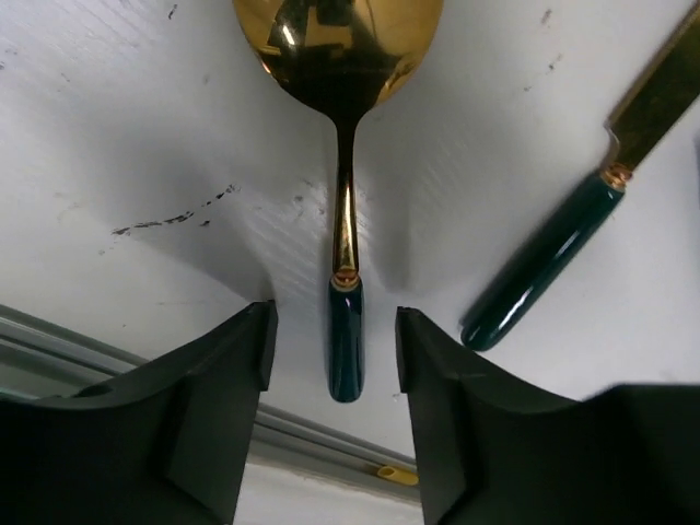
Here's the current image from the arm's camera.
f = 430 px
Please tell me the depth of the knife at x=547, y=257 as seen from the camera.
5.5 in

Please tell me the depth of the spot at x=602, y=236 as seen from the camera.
5.7 in

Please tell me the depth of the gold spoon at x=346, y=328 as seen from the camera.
5.8 in

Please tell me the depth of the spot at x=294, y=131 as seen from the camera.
4.2 in

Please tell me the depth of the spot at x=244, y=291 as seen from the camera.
5.8 in

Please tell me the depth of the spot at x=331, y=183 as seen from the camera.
4.7 in

